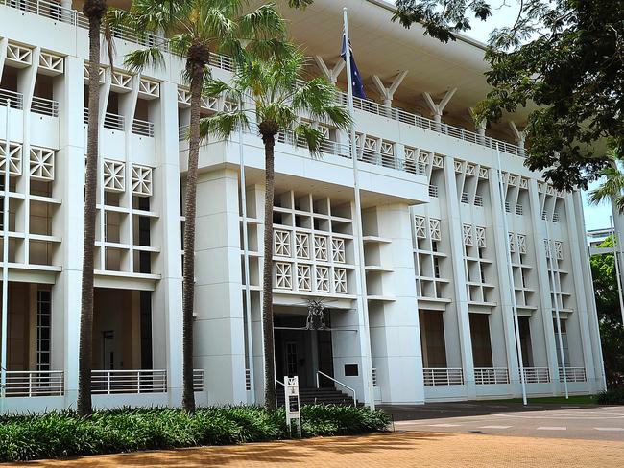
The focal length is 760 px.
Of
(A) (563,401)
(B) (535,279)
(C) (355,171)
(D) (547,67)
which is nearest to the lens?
(D) (547,67)

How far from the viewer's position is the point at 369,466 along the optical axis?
14500 millimetres

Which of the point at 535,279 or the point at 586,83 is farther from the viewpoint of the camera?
the point at 535,279

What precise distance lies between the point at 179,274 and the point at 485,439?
46.9 ft

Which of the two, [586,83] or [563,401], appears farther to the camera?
[563,401]

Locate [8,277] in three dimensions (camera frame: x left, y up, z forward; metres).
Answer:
(10.17, -1.46, 25.61)

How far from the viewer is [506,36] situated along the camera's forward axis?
15711mm

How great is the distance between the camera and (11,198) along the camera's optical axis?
26812 millimetres

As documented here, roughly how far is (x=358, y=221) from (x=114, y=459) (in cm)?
1241

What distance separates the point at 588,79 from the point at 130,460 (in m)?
11.7

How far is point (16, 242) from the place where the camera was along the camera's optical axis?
87.4 ft

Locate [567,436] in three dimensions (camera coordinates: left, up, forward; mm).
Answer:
(-6631, -5263, 19828)

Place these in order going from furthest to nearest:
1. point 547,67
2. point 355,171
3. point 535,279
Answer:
point 535,279
point 355,171
point 547,67

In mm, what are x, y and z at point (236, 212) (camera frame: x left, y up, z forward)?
(3035, 870, 30812)

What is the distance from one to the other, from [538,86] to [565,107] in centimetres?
68

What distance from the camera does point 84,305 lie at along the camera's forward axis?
19422 mm

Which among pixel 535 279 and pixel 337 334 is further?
pixel 535 279

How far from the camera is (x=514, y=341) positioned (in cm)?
4469

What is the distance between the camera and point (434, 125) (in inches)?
1781

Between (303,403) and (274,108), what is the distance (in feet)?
44.7

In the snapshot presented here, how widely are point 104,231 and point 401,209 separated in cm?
1563

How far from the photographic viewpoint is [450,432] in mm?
21984

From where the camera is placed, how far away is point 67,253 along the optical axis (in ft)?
87.6
